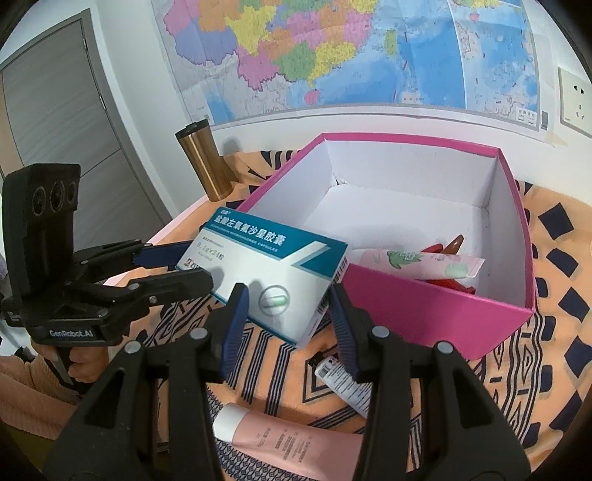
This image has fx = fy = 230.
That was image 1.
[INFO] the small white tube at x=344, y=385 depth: 15.6 centimetres
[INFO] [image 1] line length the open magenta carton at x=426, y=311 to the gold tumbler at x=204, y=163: 49.7 centimetres
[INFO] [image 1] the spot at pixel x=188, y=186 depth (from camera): 103.7 centimetres
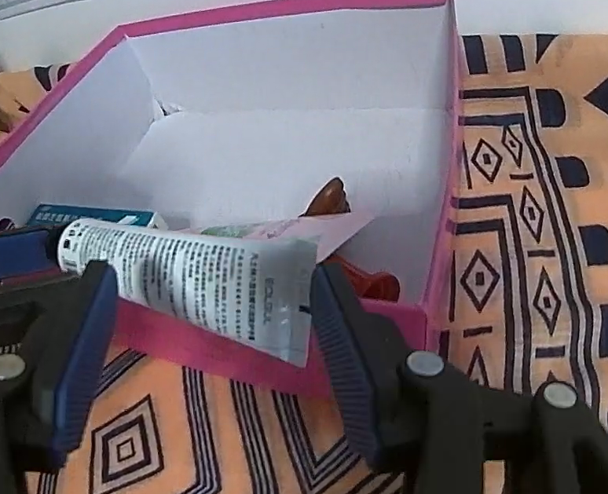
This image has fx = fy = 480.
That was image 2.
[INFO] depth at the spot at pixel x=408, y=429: 7.6 centimetres
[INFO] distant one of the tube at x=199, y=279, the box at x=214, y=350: the box
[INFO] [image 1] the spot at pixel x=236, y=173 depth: 59.4 centimetres
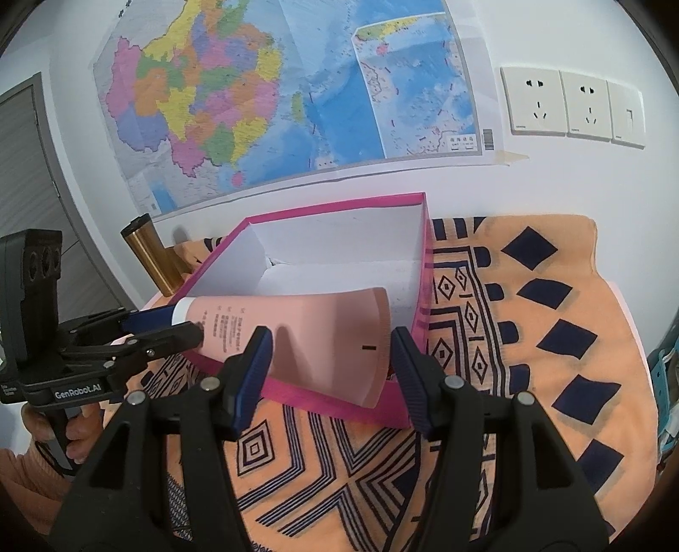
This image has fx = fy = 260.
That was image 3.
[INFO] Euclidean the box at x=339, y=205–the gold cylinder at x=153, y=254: 43.5 centimetres
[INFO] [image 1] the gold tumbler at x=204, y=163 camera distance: 47.8 centimetres
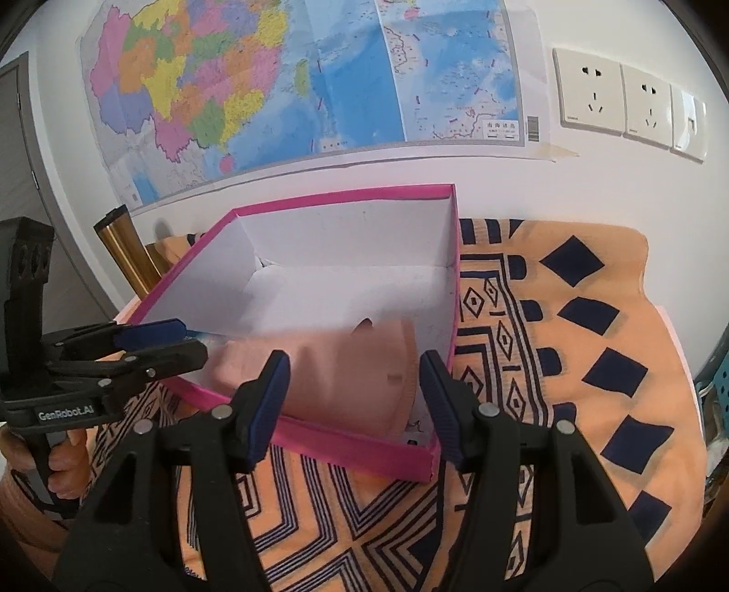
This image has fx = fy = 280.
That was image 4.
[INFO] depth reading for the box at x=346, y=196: 29.3 centimetres
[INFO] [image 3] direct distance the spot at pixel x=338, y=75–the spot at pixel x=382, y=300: 30.5 centimetres
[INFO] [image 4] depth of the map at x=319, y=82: 25.6 centimetres
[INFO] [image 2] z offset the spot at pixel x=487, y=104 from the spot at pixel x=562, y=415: 27.1 centimetres
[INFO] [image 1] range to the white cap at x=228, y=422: 13.9 centimetres
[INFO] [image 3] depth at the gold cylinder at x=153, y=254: 48.9 centimetres
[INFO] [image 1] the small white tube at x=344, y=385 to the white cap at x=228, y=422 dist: 10.6 centimetres
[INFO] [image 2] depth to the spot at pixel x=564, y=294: 24.4 centimetres
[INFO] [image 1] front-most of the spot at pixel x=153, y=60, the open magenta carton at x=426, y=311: the open magenta carton at x=426, y=311
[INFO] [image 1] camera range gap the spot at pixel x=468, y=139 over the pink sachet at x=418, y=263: 6.8 centimetres
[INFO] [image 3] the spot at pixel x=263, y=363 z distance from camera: 9.7 centimetres
